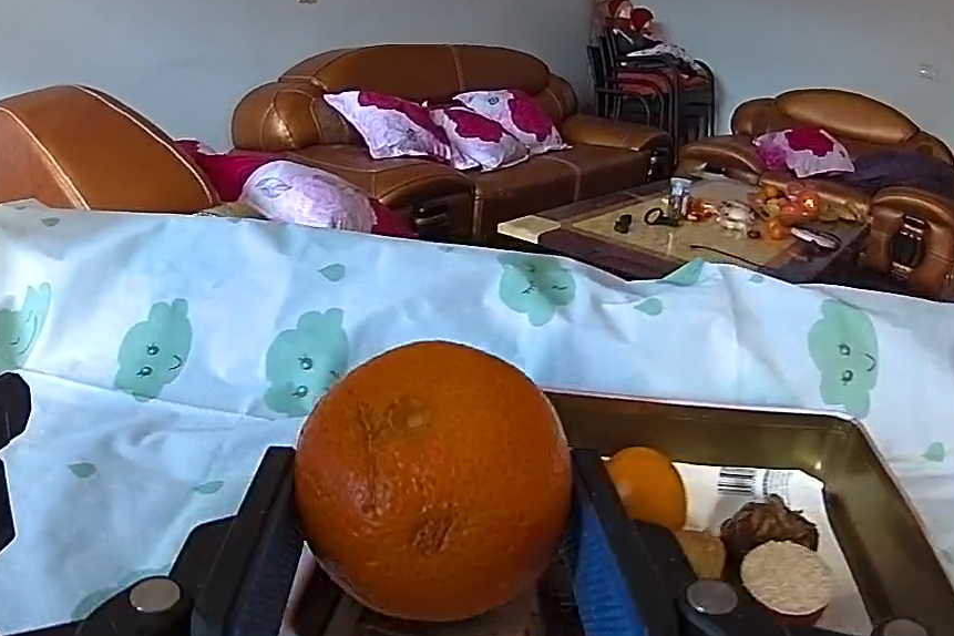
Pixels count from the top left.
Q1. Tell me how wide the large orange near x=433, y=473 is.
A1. ~1.7 inches.

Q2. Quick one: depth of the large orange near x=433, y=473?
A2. ~3.8 inches.

